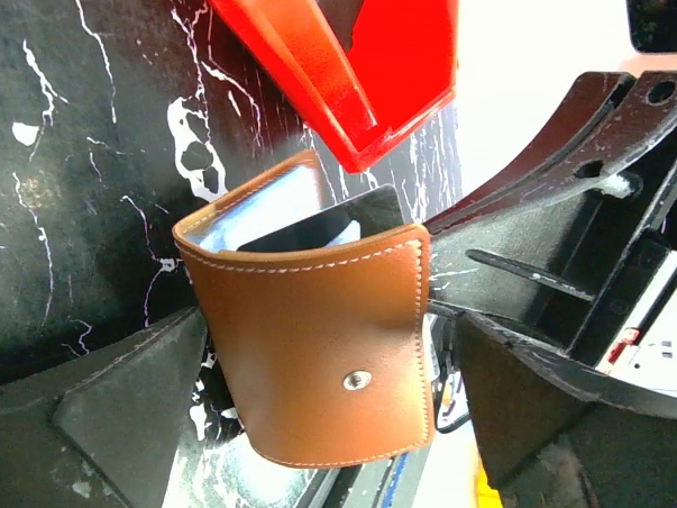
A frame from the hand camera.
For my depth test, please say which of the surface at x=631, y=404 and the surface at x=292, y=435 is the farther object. The surface at x=292, y=435 is the more distant one.
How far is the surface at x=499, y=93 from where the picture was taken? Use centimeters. 67.4 cm.
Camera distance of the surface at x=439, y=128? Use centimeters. It's 54.8 cm away.
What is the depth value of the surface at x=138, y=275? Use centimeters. That's 14.1 cm.
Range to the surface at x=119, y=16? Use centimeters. Depth: 13.7 cm.
